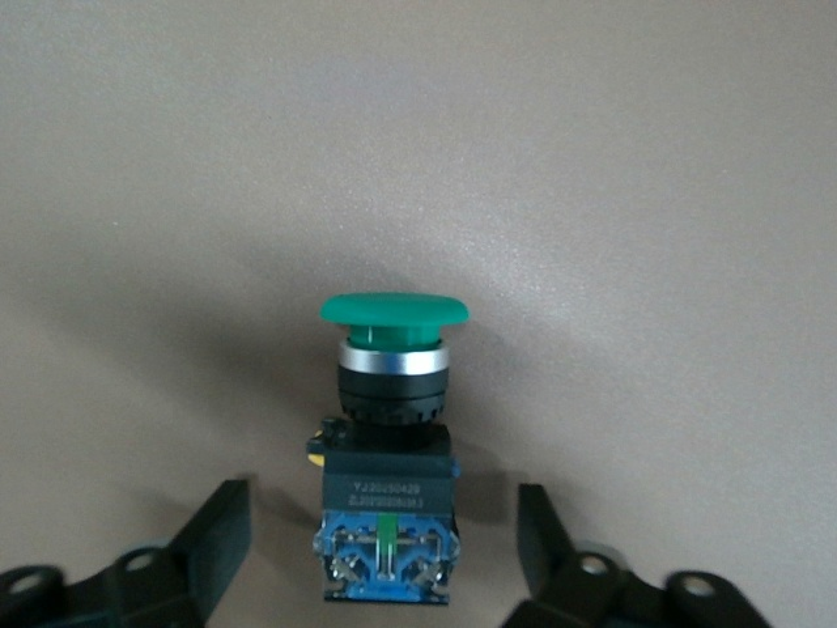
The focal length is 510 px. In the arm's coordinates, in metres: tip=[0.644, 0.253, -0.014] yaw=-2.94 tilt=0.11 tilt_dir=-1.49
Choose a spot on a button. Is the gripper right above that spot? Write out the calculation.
Button: at (389, 445)
Going straight down, the gripper lands at: (388, 500)
Gap right in the picture ≈ 0.002 m
Gap up in the picture ≈ 0.027 m
Picture right, in the arm's axes = (cos(yaw), sin(yaw)) = (cos(-2.94), sin(-2.94)) = (-0.980, -0.200)
Picture up, in the arm's axes = (-sin(yaw), cos(yaw)) = (0.200, -0.980)
Move = gap right · picture right + gap up · picture up = 0.002 · (-0.980, -0.200) + 0.027 · (0.200, -0.980) = (0.003, -0.027) m
Target = tip + move = (0.644, 0.253) + (0.003, -0.027) = (0.647, 0.226) m
Length of the move = √(0.003² + (-0.027)²) = 0.027 m
Lined up (within 0.02 m)? 0.027 ≥ 0.02, so no
